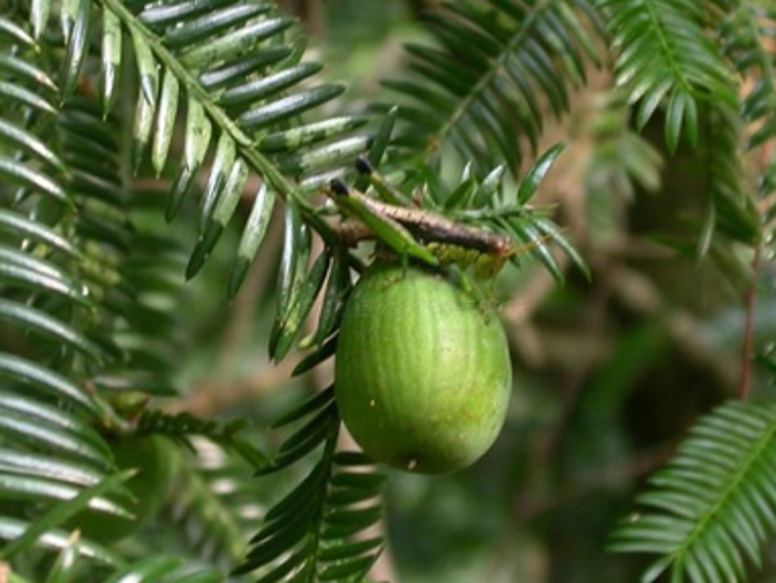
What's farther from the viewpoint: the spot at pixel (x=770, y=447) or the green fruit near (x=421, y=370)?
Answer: The spot at pixel (x=770, y=447) is further.
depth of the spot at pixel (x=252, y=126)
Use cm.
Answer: Looks like 34 centimeters.
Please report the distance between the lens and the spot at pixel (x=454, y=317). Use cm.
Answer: About 32 centimeters.
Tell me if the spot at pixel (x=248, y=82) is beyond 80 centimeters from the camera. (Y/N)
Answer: N.
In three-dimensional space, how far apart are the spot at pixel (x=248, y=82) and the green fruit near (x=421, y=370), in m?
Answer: I get 0.06 meters.
